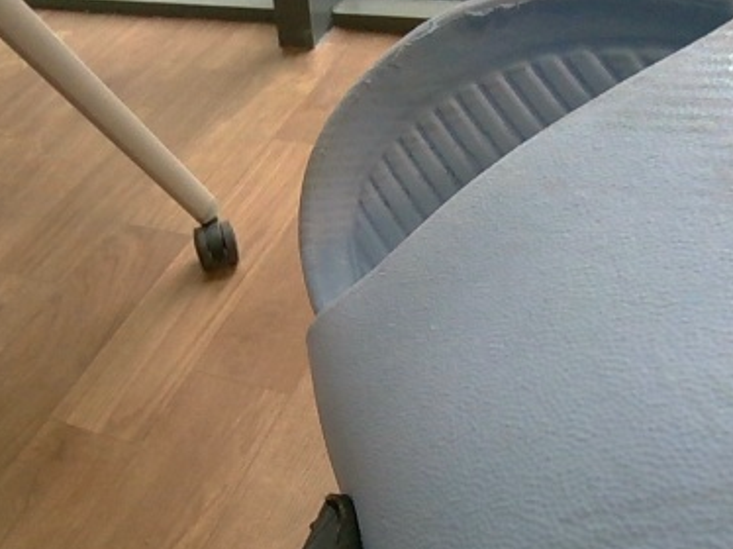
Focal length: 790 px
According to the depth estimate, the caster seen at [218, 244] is 86.0 cm from the camera.
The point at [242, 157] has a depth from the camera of 107.8 cm.
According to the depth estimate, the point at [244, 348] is 81.2 cm from the camera.
